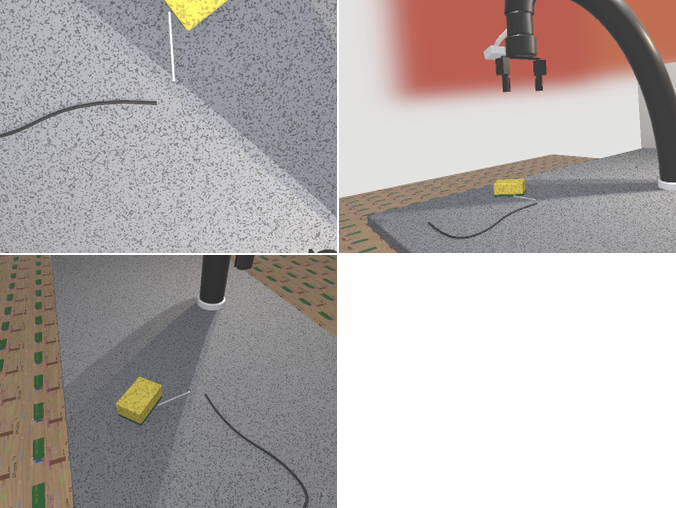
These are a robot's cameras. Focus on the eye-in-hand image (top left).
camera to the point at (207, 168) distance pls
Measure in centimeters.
Looks like 45.1 cm.
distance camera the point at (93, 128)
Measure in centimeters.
Depth: 42.7 cm.
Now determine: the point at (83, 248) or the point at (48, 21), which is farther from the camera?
The point at (83, 248) is the more distant one.
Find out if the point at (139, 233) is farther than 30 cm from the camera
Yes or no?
yes
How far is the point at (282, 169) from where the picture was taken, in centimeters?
Its depth is about 45.5 cm.
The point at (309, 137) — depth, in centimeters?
It's about 44.1 cm away.
